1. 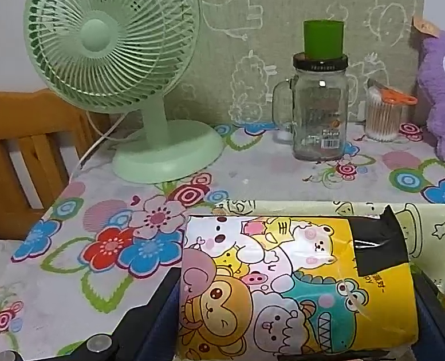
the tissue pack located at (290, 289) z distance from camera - 9.5 cm
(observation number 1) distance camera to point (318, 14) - 48.6 cm
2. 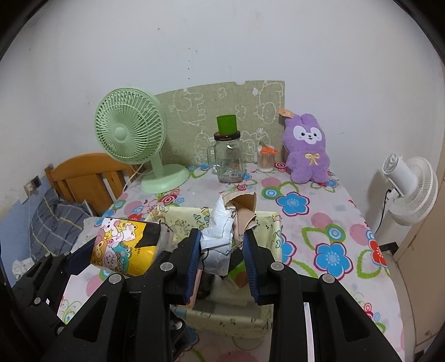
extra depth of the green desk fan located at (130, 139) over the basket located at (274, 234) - 15.8 cm
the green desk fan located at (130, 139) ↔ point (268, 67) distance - 43.9 cm
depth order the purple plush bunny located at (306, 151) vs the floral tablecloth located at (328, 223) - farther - the purple plush bunny
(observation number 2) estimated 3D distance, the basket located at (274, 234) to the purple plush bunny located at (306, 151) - 31.7 cm
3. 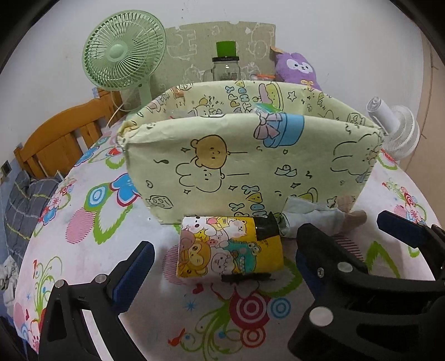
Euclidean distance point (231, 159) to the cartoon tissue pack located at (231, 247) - 5.6 cm
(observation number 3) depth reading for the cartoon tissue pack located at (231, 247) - 10.8 cm
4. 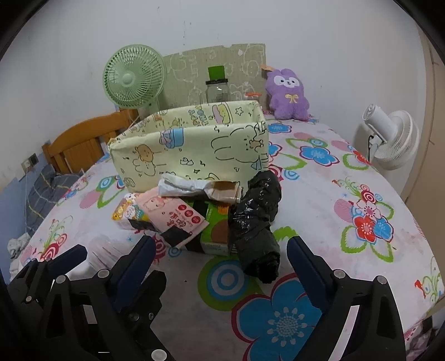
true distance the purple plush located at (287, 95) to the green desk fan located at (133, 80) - 46.1 cm
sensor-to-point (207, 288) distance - 12.8 cm
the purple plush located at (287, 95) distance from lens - 44.6 cm
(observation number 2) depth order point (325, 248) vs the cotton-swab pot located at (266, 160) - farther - the cotton-swab pot located at (266, 160)
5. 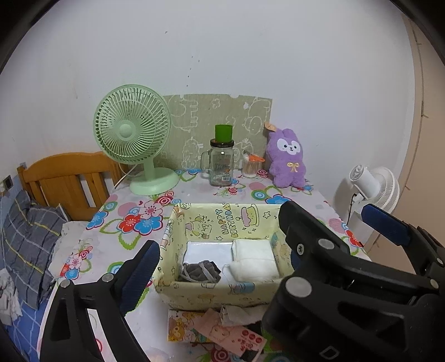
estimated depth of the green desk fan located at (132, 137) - 34.3 cm
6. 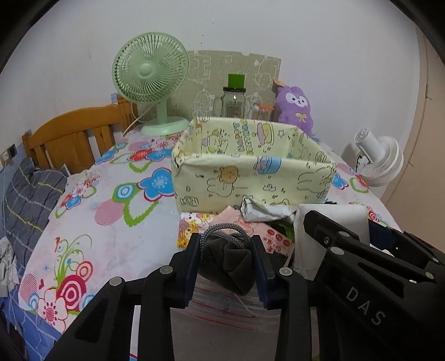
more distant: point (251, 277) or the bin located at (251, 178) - the bin located at (251, 178)
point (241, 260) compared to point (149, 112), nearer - point (241, 260)
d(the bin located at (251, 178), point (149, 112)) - 58.5 cm
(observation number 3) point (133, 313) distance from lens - 9.4 cm
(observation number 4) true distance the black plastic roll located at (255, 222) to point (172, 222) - 7.5 cm
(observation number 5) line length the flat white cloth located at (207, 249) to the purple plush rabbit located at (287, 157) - 38.7 cm
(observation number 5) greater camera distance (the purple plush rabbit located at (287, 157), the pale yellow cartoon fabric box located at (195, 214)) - the purple plush rabbit
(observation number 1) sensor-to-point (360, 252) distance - 10.0 cm
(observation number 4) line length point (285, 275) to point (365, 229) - 11.5 cm
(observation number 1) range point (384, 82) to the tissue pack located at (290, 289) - 52.9 cm
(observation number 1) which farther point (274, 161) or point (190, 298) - point (274, 161)
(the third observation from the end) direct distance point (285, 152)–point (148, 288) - 29.7 cm
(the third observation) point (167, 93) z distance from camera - 16.0 cm
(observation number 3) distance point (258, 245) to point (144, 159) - 8.9 cm
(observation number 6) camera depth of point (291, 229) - 18.9 cm
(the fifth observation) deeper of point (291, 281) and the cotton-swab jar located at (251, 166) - the cotton-swab jar located at (251, 166)
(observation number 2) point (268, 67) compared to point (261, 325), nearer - point (261, 325)
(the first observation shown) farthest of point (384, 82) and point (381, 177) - point (384, 82)
